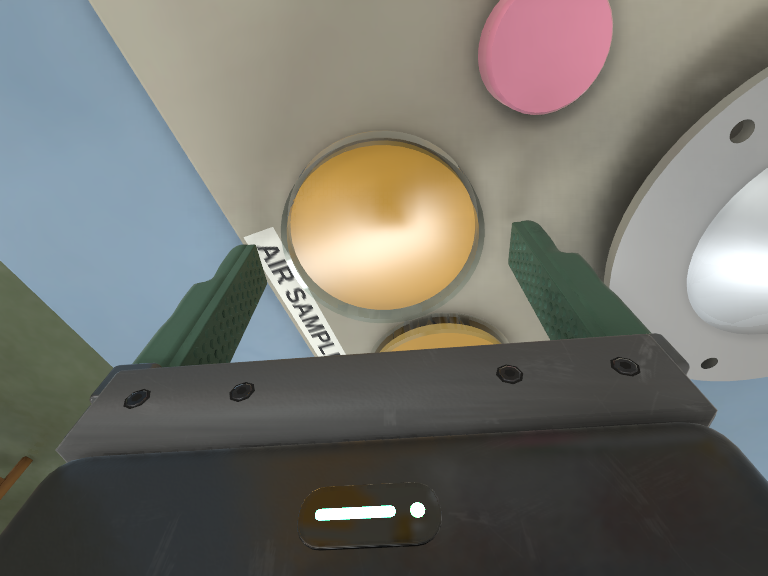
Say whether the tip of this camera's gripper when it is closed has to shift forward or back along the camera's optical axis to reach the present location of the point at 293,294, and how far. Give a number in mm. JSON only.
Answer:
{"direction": "forward", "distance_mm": 38}

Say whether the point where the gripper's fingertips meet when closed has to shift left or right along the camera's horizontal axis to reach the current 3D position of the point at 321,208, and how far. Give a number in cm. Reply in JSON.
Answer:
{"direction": "left", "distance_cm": 2.8}

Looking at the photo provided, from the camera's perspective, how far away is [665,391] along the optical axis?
0.064 metres

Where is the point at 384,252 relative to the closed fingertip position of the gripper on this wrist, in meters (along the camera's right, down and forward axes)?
(0.000, -0.002, 0.018)

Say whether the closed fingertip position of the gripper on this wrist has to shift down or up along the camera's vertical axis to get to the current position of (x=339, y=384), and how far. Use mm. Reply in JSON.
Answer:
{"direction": "down", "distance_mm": 33}

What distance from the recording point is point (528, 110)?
0.451 ft

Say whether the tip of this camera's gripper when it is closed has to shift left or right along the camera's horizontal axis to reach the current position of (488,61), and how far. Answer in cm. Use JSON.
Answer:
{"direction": "right", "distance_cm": 3.6}

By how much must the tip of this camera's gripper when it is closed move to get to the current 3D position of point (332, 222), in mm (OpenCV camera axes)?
(-23, -15, 10)

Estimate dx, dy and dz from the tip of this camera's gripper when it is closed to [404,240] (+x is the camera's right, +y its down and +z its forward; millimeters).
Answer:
(10, -8, 15)

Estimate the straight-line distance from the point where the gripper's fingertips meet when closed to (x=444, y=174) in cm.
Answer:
4.2

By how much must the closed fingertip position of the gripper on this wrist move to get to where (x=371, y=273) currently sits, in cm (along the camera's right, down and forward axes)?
(-0.6, 0.8, 2.5)

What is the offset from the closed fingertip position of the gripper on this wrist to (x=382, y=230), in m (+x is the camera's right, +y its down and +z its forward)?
(-0.001, -0.012, 0.012)

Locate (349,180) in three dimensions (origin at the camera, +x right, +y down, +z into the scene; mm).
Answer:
(-15, -46, 162)

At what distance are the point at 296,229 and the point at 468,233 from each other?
79 millimetres

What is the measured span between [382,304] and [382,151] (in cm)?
7.7

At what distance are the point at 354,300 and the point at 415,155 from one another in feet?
0.256

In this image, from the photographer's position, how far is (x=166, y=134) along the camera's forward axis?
0.542 ft

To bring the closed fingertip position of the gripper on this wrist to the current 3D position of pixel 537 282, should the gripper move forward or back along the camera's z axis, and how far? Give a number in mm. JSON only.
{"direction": "back", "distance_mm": 34}

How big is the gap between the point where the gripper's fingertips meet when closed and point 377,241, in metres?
0.017

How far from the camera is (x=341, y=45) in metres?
0.141
